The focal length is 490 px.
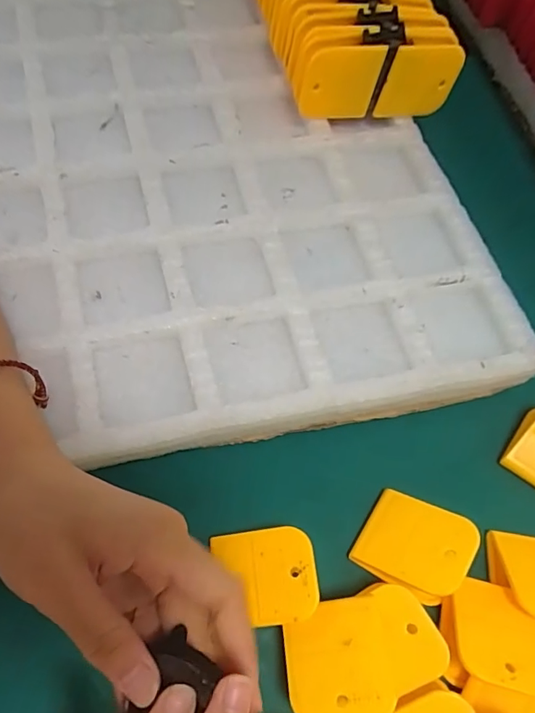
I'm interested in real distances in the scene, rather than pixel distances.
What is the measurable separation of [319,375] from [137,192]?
0.185 m

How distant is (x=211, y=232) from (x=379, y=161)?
143mm

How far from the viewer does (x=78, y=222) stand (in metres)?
0.329

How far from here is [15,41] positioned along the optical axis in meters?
0.407

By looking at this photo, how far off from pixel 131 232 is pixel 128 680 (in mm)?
265

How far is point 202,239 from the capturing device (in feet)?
1.114

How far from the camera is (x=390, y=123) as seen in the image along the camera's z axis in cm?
42.6

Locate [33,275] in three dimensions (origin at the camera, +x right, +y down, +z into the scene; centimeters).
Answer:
(-14.9, -4.9, 30.6)

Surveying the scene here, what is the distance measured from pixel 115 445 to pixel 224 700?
14.4 centimetres

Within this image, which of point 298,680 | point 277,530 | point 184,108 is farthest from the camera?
point 184,108

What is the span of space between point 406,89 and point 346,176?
8.3cm

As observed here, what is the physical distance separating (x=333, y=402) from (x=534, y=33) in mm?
375

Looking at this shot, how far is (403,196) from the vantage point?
0.382 metres

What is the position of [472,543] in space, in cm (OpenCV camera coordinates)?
(10.6, 9.9, 25.5)

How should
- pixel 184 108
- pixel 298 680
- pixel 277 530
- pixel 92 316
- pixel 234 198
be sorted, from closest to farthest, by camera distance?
pixel 298 680
pixel 277 530
pixel 92 316
pixel 234 198
pixel 184 108

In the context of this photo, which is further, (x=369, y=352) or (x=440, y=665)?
(x=369, y=352)

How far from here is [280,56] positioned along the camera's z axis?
44.6 cm

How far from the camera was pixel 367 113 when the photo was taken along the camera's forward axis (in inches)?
16.68

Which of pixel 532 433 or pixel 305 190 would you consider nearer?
pixel 532 433

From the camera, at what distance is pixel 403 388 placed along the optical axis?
29.6cm

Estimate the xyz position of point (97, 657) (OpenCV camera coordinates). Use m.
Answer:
(-0.061, 0.107, 0.152)

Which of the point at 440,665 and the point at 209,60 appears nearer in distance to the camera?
the point at 440,665

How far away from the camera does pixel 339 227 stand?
0.370m
